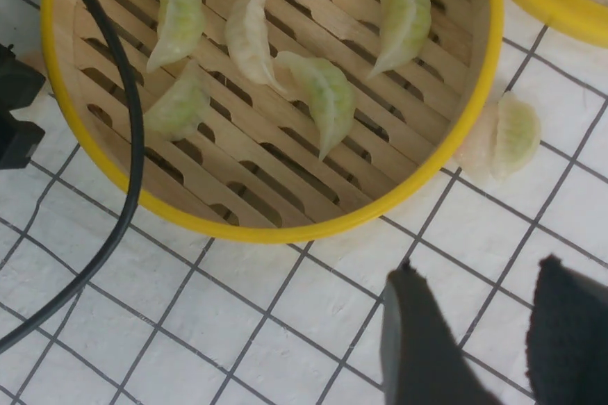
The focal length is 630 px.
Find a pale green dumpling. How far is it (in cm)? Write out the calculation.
Location: (322, 80)
Endpoints: (307, 103), (350, 84)
Span in pixels = √((350 - 307)² + (103 - 84)²) = 47 px
Physical span ≈ 2.3 cm
Depth = focal length × physical span / span in pixels = 630 × 2.3 / 47 = 30.8 cm
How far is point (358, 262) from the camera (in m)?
0.35
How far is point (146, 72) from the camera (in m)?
0.34
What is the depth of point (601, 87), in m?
0.34
